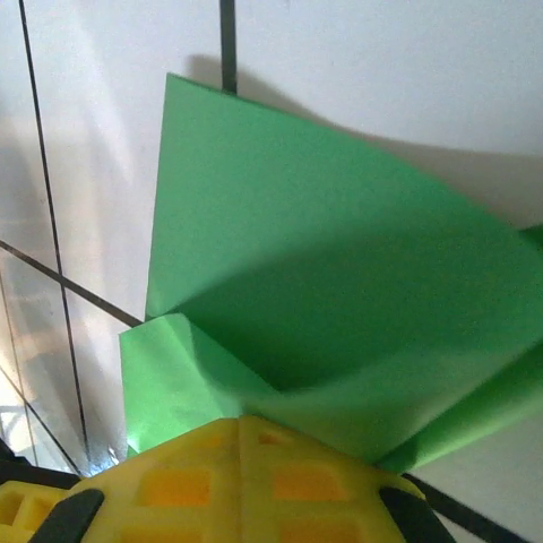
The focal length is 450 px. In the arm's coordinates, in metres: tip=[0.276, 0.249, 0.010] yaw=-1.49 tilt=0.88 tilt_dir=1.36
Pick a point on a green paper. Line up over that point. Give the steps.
Green paper: pixel (356, 296)
Where the gripper would land: (252, 434)
Gap right in the image ≈ 0.026 m
Gap up in the image ≈ 0.036 m
Image right, in the arm's axes = (cos(yaw), sin(yaw)) = (cos(-1.49), sin(-1.49)) = (0.081, -0.997)
Image up, in the arm's axes = (-sin(yaw), cos(yaw)) = (0.997, 0.081)
Move = gap right · image right + gap up · image up = 0.026 · (0.081, -0.997) + 0.036 · (0.997, 0.081) = (0.038, -0.023) m
Goal = tip + move = (0.276, 0.249) + (0.038, -0.023) = (0.314, 0.226) m
Length of the move = √(0.038² + (-0.023)²) = 0.044 m
Lined up already (within 0.02 m)? 0.044 ≥ 0.02, so no
